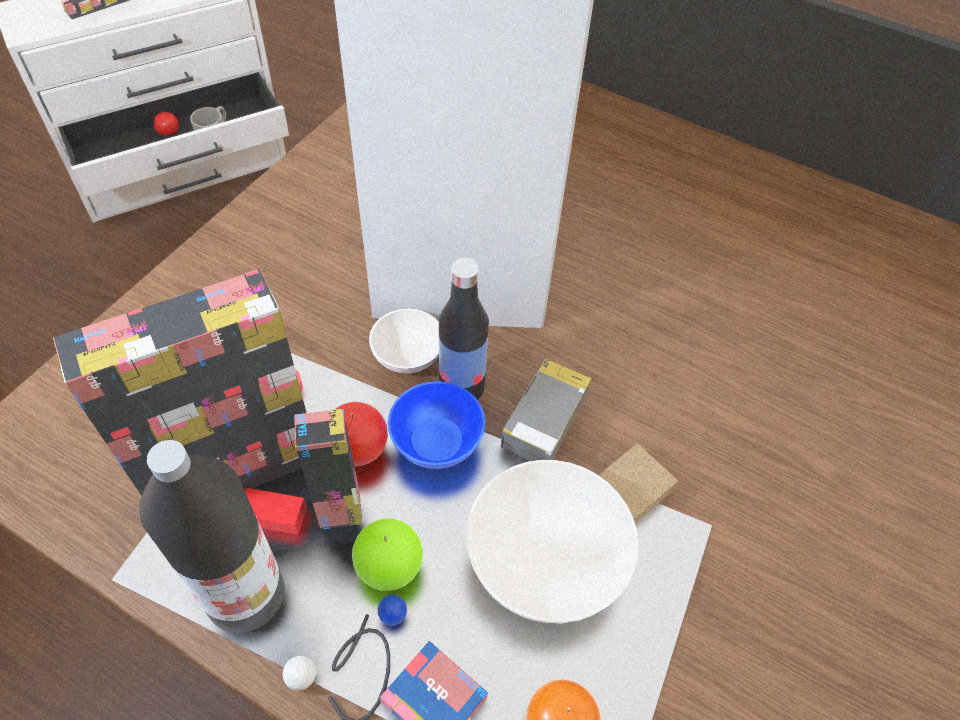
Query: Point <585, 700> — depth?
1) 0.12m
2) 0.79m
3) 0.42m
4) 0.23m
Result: 2) 0.79m
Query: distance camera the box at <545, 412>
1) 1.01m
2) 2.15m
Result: 1) 1.01m
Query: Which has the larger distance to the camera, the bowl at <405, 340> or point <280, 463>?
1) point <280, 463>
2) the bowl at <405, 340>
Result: 2) the bowl at <405, 340>
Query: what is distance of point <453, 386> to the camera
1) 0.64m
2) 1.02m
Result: 2) 1.02m
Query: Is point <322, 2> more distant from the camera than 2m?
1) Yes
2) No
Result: 1) Yes
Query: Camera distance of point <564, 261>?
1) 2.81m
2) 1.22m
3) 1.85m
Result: 2) 1.22m
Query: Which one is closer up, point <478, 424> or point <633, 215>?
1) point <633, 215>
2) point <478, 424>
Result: 2) point <478, 424>
